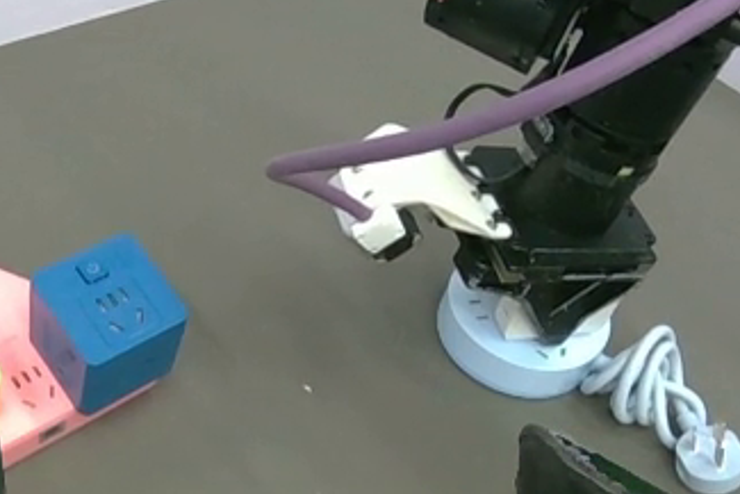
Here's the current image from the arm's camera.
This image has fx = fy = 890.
Can you confirm whether the blue cube at (110,322) is wider than 20 cm?
No
what sideways direction should the blue cube at (110,322) move in to be centred in the image horizontally?
right
